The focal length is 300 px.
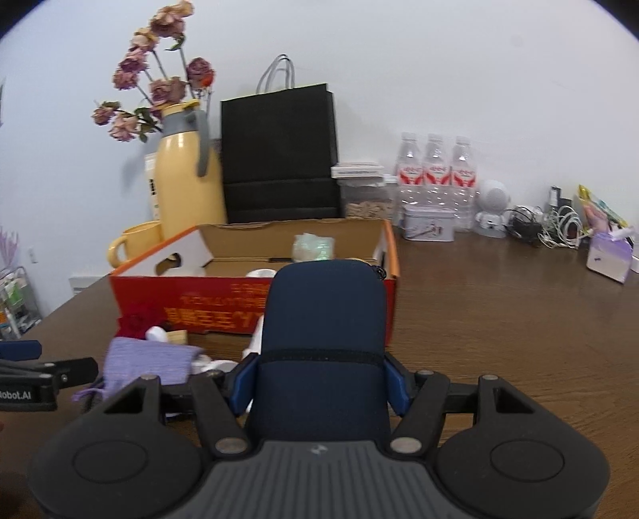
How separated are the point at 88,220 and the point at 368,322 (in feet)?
3.942

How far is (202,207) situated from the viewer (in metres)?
0.518

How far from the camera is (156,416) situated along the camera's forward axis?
0.065 metres

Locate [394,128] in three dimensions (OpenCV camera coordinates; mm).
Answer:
(174, -373, 608)

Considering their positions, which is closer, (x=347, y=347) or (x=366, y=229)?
(x=347, y=347)

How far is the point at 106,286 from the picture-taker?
46.1cm

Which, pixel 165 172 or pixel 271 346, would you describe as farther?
pixel 165 172

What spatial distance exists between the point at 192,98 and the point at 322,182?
1.150ft

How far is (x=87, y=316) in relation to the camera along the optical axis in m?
0.356

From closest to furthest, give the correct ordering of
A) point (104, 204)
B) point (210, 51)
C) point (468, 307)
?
point (468, 307) → point (210, 51) → point (104, 204)

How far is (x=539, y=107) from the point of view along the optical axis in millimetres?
492

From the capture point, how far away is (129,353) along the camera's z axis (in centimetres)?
22.3

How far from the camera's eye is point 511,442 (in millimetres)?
49

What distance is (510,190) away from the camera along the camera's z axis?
2.000ft

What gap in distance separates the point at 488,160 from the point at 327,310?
0.689 metres

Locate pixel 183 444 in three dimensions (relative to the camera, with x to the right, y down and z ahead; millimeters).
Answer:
(-29, 33, 52)

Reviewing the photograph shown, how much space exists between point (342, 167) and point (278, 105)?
8.00 inches
